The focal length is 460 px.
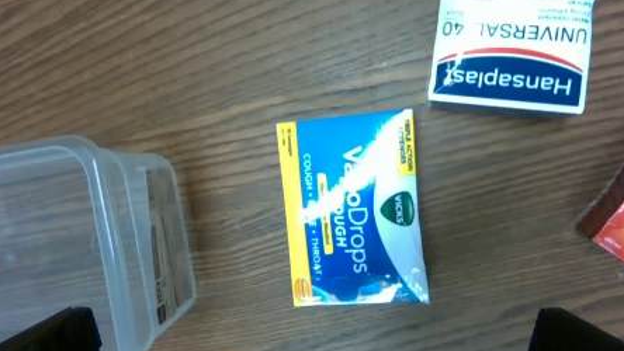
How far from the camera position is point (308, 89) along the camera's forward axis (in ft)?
0.979

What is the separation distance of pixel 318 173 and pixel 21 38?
0.255 meters

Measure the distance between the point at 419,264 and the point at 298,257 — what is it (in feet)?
0.230

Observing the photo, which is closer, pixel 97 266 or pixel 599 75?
pixel 599 75

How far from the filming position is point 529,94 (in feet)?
0.782

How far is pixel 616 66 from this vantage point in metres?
0.263

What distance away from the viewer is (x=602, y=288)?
0.891 feet

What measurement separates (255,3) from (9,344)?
269 mm

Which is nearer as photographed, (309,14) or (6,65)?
(309,14)

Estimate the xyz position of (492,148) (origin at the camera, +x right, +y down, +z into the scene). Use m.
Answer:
(0.110, -0.017, 0.278)

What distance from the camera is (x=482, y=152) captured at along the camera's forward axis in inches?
11.00

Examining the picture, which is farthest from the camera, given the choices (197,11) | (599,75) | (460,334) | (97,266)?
(97,266)

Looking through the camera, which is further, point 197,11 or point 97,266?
point 97,266

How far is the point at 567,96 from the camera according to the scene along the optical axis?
0.235 metres

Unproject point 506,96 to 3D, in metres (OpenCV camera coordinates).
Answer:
(0.103, -0.042, 0.241)

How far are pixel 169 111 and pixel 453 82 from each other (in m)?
0.191

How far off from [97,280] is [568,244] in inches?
12.61

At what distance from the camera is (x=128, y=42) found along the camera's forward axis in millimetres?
321

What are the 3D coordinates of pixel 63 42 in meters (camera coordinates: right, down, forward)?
(-0.183, -0.098, 0.331)

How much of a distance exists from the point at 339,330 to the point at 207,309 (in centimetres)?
9.4

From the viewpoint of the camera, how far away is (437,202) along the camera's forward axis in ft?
0.940

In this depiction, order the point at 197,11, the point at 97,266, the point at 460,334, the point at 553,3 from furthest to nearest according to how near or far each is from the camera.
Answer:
the point at 97,266 > the point at 197,11 > the point at 460,334 > the point at 553,3

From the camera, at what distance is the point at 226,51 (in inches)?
12.10
